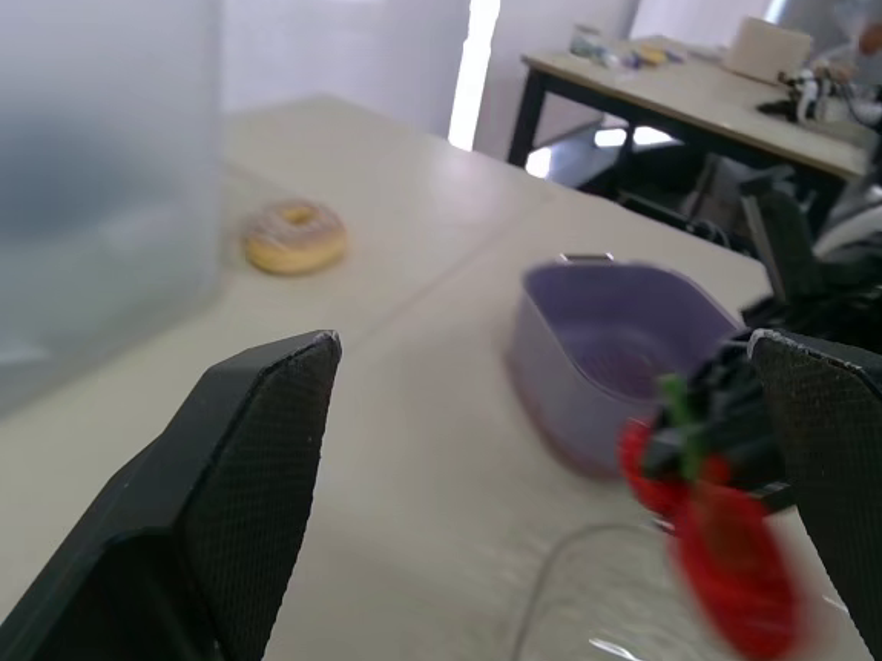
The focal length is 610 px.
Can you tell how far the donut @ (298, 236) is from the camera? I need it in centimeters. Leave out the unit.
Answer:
47.7
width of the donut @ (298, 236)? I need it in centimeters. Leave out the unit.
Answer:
8.1
